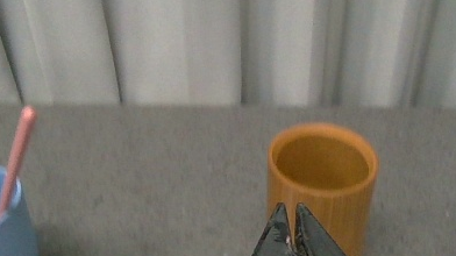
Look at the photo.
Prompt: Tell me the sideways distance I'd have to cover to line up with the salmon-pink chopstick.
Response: 135 millimetres left

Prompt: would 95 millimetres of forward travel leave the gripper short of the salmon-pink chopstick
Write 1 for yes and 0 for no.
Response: 1

